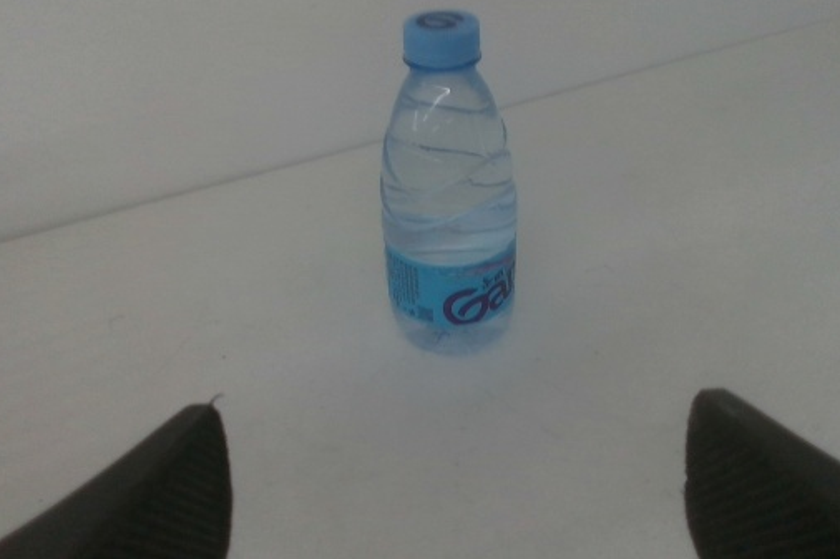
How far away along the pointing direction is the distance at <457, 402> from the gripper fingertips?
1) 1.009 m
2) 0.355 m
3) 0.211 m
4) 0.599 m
3)
